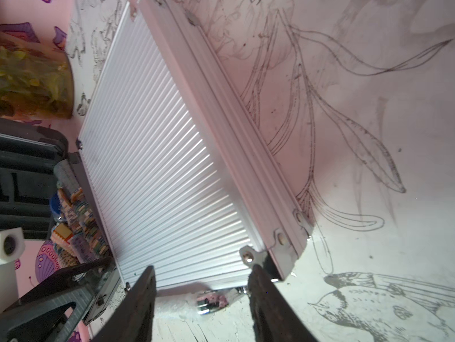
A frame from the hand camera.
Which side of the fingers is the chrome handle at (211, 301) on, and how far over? 0.005 meters right
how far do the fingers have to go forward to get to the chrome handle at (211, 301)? ~0.013 meters
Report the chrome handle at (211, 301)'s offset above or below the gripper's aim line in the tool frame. 0.041 meters down
